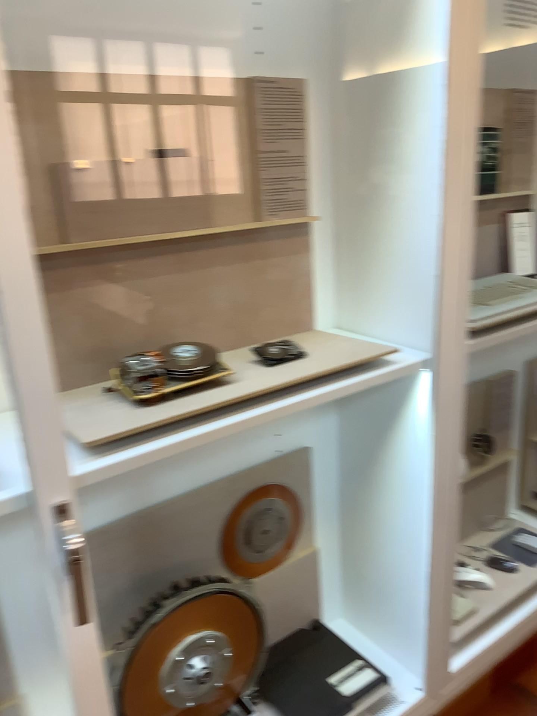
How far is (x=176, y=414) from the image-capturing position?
1062mm

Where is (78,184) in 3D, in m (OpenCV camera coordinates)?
(-0.37, -0.32, 1.15)

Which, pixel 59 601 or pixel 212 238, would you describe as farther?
pixel 212 238

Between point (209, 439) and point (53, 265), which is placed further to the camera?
point (53, 265)

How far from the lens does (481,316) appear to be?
4.94ft

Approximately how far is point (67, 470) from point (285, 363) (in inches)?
20.3

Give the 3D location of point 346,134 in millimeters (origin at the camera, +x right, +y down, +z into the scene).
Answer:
(193, -524, 1449)

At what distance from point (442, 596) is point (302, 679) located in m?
0.44

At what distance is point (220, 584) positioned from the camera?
4.73 feet

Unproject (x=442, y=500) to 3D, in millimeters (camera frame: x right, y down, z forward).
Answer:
(423, 364, 1444)

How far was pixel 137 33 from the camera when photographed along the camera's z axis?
1.17 metres

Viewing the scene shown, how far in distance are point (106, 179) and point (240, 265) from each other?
366 millimetres

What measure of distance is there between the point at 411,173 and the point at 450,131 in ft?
0.47

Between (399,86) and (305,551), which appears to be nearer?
(399,86)

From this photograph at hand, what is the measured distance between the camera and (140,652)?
50.4 inches

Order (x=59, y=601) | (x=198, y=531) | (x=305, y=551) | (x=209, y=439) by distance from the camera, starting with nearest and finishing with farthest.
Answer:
(x=59, y=601) < (x=209, y=439) < (x=198, y=531) < (x=305, y=551)

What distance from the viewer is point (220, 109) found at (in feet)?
4.32

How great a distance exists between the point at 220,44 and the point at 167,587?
1.28m

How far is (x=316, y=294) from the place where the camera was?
153 cm

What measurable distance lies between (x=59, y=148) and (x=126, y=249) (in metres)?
0.23

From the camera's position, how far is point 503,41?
181cm

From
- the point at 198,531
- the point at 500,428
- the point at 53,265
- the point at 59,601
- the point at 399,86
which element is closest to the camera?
the point at 59,601

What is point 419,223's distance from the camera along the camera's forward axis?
1312 mm
